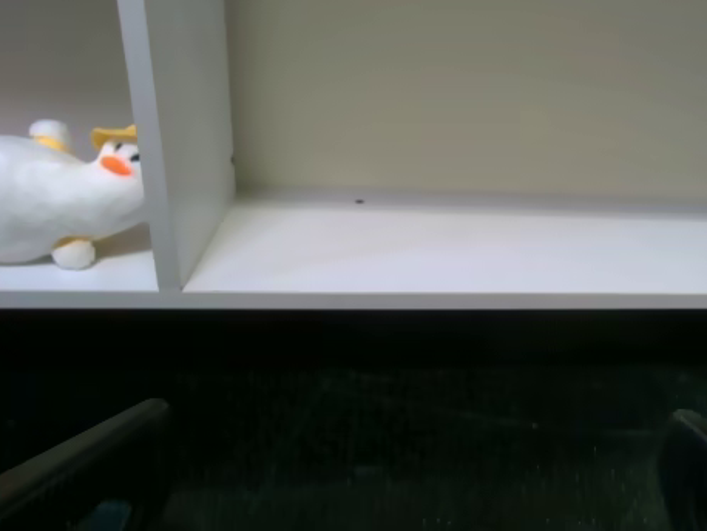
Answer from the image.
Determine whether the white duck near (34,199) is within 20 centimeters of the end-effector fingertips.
no
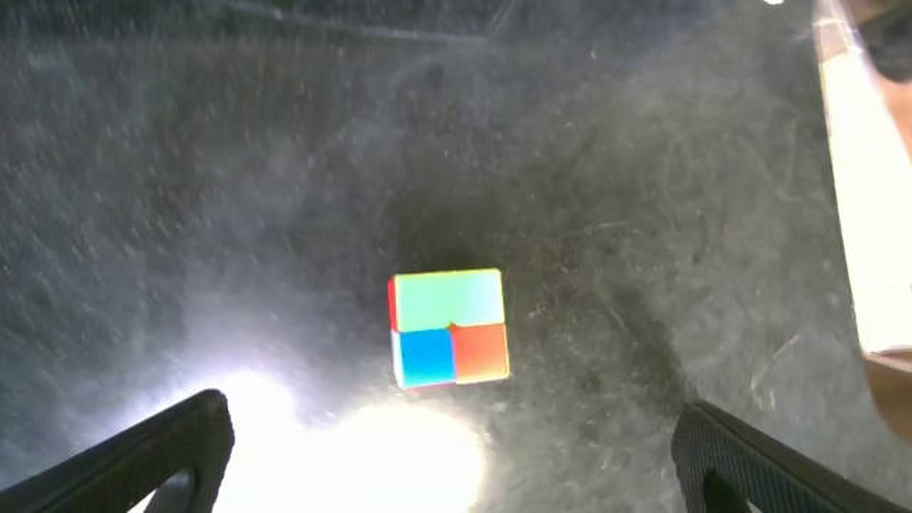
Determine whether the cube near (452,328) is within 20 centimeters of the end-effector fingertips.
yes
